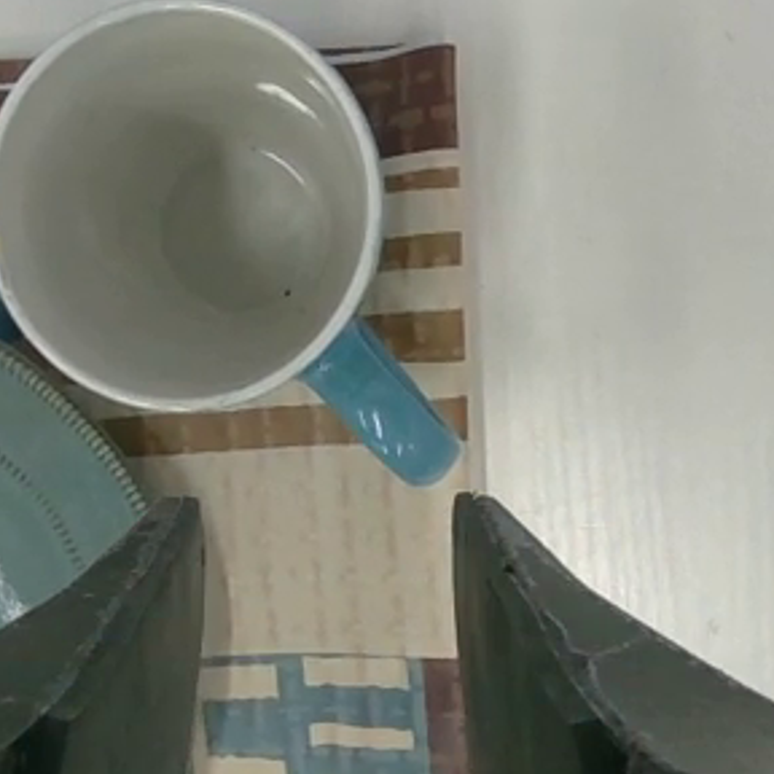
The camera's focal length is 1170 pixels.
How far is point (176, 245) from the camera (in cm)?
32.9
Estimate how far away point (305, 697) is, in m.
0.34
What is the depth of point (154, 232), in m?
0.33
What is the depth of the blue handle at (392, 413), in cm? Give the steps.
True size ≈ 3.8 cm
Edge pixels: (330, 347), (448, 472)
Size in the image = sqrt((448 - 330)^2 + (472 - 347)^2) = 172 px
Depth = focal length * true size / size in the image = 1170 * 3.8 / 172 = 25.8 cm
